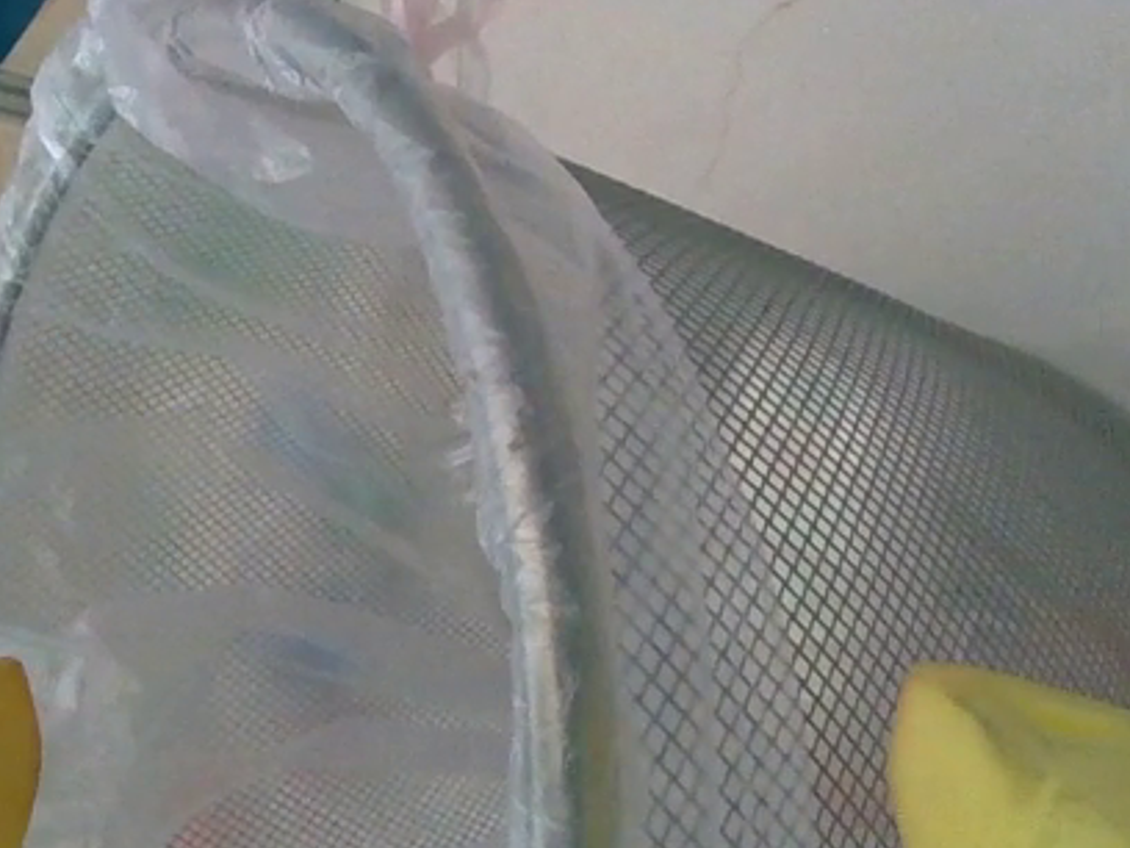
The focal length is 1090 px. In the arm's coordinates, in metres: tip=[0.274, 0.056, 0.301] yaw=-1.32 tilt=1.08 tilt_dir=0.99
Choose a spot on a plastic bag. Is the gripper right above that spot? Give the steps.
Plastic bag: pixel (247, 514)
Spot straight below the gripper: (566, 703)
Offset right in the image ≈ -0.212 m
Offset up in the image ≈ 0.033 m
Image right, in the arm's axes = (cos(yaw), sin(yaw)) = (cos(-1.32), sin(-1.32)) = (0.248, -0.969)
Image up, in the arm's axes = (-sin(yaw), cos(yaw)) = (0.969, 0.248)
Move = offset right × image right + offset up × image up = -0.212 × (0.248, -0.969) + 0.033 × (0.969, 0.248) = (-0.021, 0.214) m
New position = tip + move = (0.274, 0.056) + (-0.021, 0.214) = (0.253, 0.270) m
Length of the move = √((-0.021)² + 0.214²) = 0.215 m
Lined up (within 0.02 m)? 0.215 ≥ 0.02, so no
